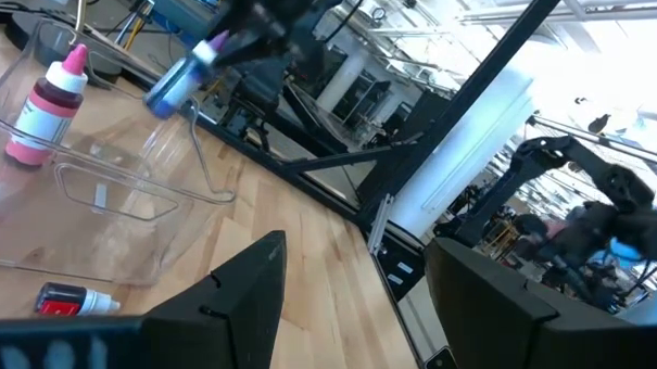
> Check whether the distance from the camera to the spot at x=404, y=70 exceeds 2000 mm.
Yes.
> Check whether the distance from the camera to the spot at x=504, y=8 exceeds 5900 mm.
No.
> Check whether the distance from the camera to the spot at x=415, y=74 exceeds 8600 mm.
No.
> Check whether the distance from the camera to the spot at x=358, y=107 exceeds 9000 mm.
No.
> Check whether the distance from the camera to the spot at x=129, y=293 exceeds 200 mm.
Yes.
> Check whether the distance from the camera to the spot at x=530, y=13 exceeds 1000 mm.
No.
